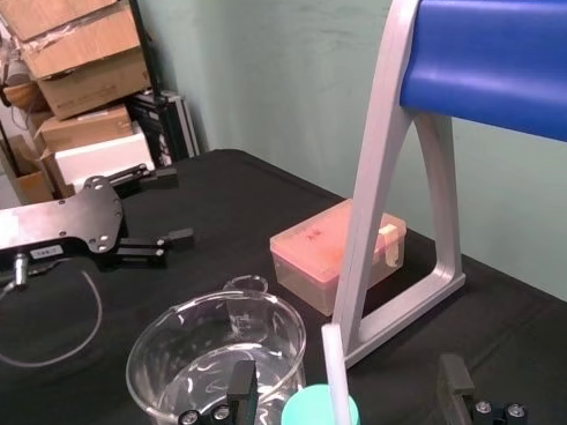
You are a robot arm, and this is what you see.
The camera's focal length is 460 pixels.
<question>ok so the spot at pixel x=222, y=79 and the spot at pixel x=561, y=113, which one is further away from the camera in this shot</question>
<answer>spot at pixel x=222, y=79</answer>
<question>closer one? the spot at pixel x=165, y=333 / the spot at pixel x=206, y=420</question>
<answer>spot at pixel x=206, y=420</answer>
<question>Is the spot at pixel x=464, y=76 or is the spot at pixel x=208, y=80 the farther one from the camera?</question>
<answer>spot at pixel x=208, y=80</answer>
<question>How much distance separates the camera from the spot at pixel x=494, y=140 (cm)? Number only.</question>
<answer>69.6</answer>
